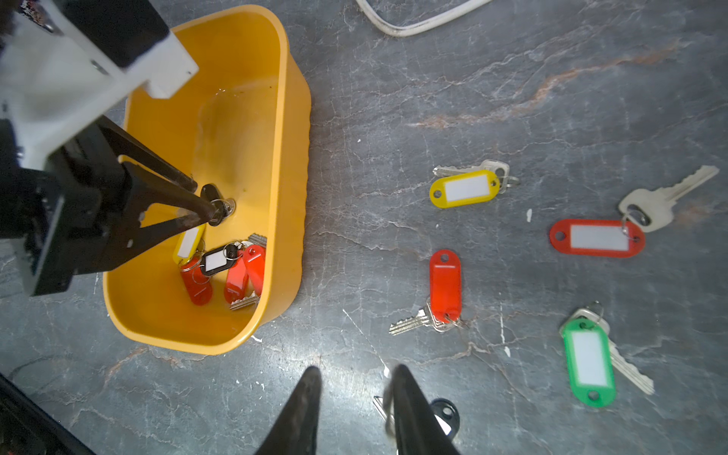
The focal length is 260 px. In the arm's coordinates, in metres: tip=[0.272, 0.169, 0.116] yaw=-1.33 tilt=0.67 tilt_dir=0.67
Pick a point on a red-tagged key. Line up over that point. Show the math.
Red-tagged key: at (446, 292)
Going straight down, the gripper lands at: (402, 315)
Error right in the image ≈ 0.032 m
Error up in the image ≈ 0.018 m
Image right, in the arm's axes = (cos(yaw), sin(yaw)) = (cos(-1.33), sin(-1.33)) = (0.238, -0.971)
Image up, in the arm's axes = (-sin(yaw), cos(yaw)) = (0.971, 0.238)
Move = error right · image right + error up · image up = 0.032 · (0.238, -0.971) + 0.018 · (0.971, 0.238) = (0.025, -0.027) m
Target = tip + move = (0.272, 0.169) + (0.025, -0.027) = (0.297, 0.142) m
Length of the move = √(0.025² + (-0.027)²) = 0.037 m
Lined up before moving (within 0.02 m)? 0.037 ≥ 0.02, so no
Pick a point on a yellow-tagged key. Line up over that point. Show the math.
Yellow-tagged key: at (474, 187)
Going straight down, the gripper lands at: (402, 315)
Error right in the image ≈ 0.054 m
Error up in the image ≈ 0.092 m
Image right, in the arm's axes = (cos(yaw), sin(yaw)) = (cos(-1.33), sin(-1.33)) = (0.238, -0.971)
Image up, in the arm's axes = (-sin(yaw), cos(yaw)) = (0.971, 0.238)
Move = error right · image right + error up · image up = 0.054 · (0.238, -0.971) + 0.092 · (0.971, 0.238) = (0.102, -0.031) m
Target = tip + move = (0.272, 0.169) + (0.102, -0.031) = (0.374, 0.138) m
Length of the move = √(0.102² + (-0.031)²) = 0.107 m
Lined up before moving (within 0.02 m)? 0.107 ≥ 0.02, so no
